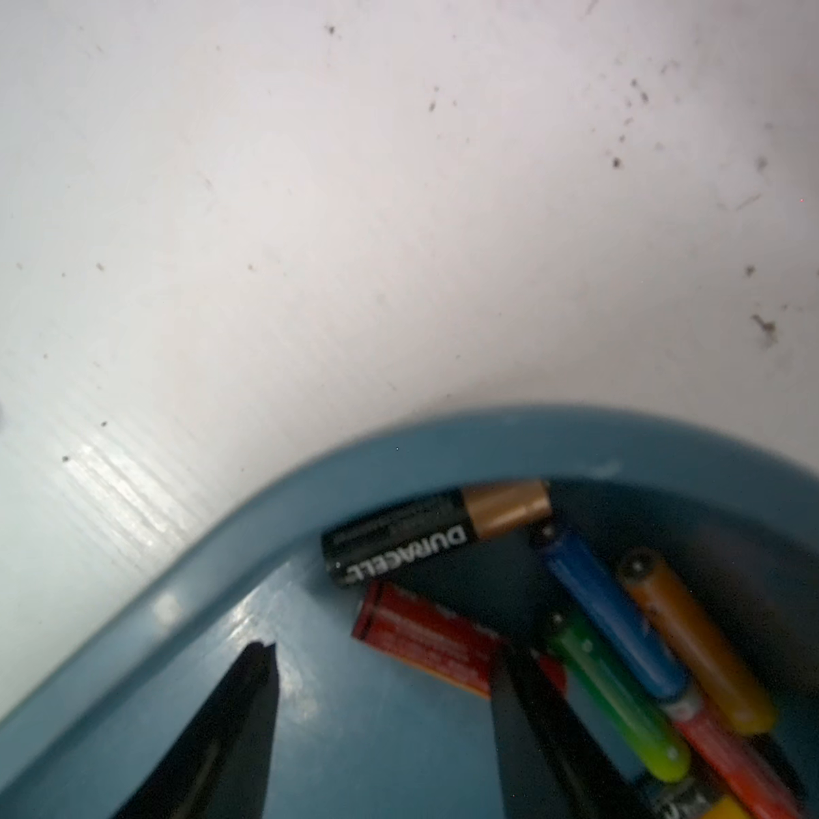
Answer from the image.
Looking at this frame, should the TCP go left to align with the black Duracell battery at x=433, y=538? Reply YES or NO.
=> NO.
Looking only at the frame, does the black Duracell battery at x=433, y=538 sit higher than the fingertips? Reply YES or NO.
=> YES.
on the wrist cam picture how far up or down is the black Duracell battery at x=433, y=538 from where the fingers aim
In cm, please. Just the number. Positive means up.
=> +2.2
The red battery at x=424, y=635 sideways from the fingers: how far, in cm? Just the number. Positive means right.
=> +1.1
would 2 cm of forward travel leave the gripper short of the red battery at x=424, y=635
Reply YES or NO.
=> NO.
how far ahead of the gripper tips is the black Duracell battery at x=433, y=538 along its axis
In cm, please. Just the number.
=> 1.3
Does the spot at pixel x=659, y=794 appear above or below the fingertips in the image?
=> Below.
